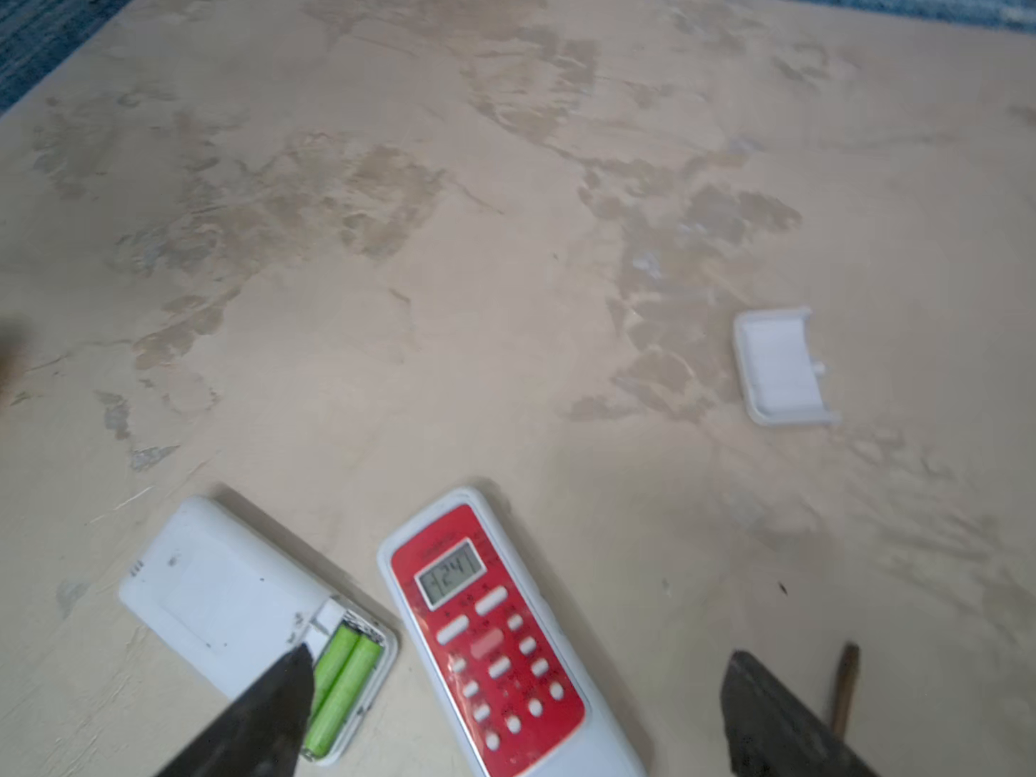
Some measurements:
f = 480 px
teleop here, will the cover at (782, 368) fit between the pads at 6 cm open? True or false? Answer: True
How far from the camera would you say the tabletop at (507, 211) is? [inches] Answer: 11.9 in
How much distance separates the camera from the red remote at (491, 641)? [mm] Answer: 192 mm
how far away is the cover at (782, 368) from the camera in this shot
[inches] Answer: 9.2 in
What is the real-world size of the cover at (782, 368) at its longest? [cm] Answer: 5.6 cm
